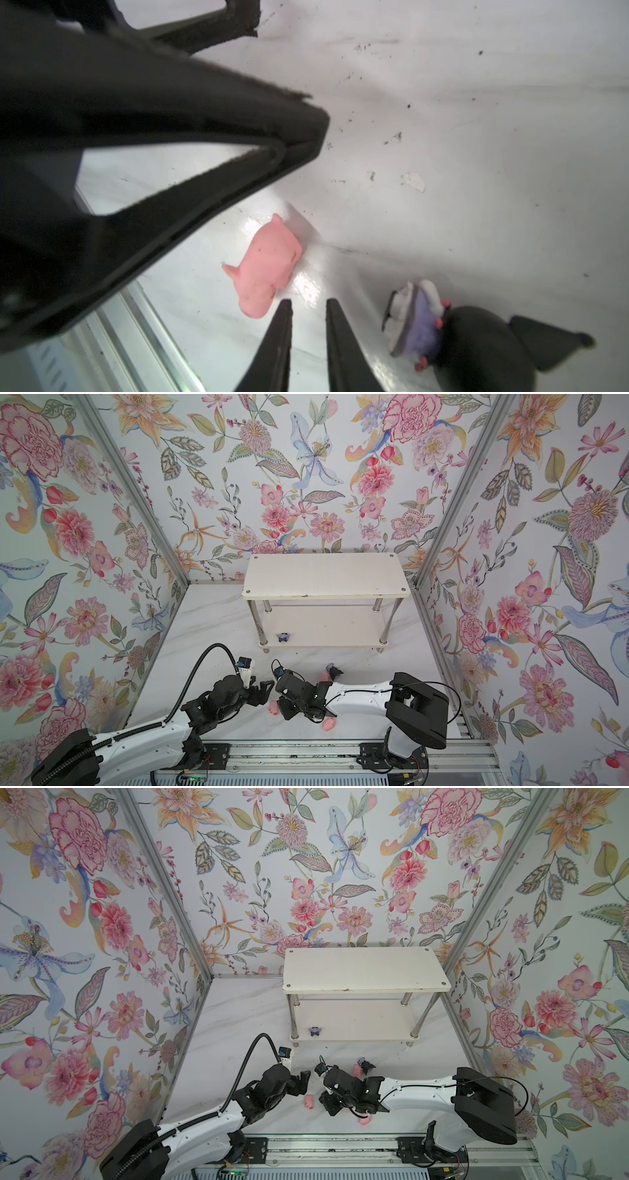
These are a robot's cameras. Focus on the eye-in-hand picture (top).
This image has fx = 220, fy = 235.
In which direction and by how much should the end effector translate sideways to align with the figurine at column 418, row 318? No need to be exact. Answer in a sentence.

The arm's lateral step to align the jaws with the figurine at column 418, row 318 is 5 centimeters right.

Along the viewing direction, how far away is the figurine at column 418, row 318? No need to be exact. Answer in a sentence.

The camera's distance to the figurine at column 418, row 318 comes out to 9 centimeters.

